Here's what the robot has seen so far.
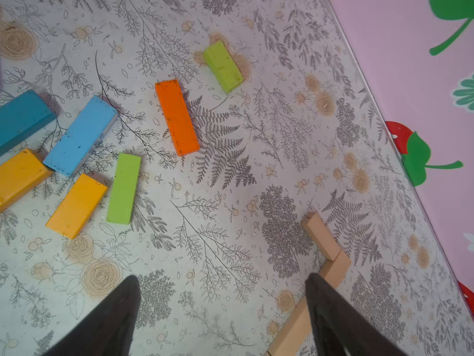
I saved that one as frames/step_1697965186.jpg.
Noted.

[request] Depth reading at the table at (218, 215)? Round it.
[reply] 28 cm
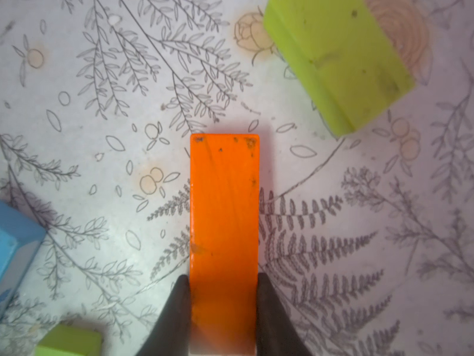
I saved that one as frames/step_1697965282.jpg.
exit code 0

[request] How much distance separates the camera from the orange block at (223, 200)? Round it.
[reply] 8 cm
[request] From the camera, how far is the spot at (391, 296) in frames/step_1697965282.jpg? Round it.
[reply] 11 cm
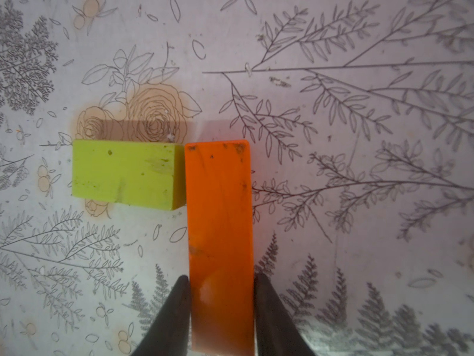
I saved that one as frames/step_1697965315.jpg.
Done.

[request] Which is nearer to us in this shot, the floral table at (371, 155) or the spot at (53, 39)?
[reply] the floral table at (371, 155)
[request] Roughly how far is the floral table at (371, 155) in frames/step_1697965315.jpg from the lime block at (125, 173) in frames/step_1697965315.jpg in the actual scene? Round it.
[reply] 11 cm
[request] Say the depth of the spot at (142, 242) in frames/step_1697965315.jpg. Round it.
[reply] 11 cm
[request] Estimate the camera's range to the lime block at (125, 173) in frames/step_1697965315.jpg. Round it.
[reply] 9 cm
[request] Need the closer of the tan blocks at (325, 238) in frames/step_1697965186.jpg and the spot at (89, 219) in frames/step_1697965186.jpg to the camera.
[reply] the spot at (89, 219) in frames/step_1697965186.jpg
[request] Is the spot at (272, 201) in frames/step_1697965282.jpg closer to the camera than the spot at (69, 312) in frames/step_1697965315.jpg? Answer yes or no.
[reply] yes
